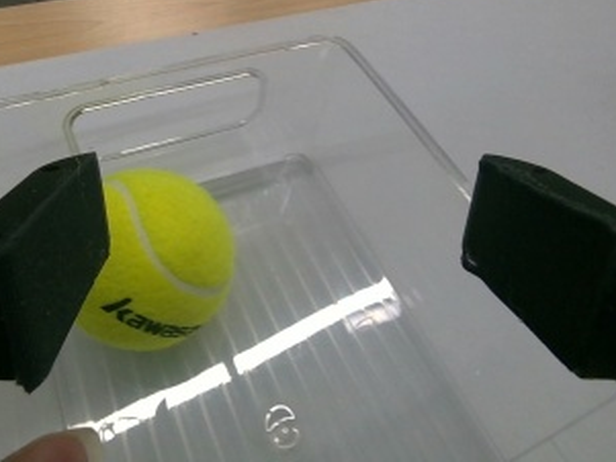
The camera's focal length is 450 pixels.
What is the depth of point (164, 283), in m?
0.145
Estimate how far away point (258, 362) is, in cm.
17.9
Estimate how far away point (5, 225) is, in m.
0.069
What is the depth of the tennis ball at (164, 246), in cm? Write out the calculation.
Real size ~ 6.3 cm
Endpoints: (145, 350), (177, 175)
Size in pixels = sqrt((177 - 145)**2 + (350 - 175)**2) = 178 px
Distance = focal length * real size / size in pixels = 450 * 6.3 / 178 = 15.9 cm
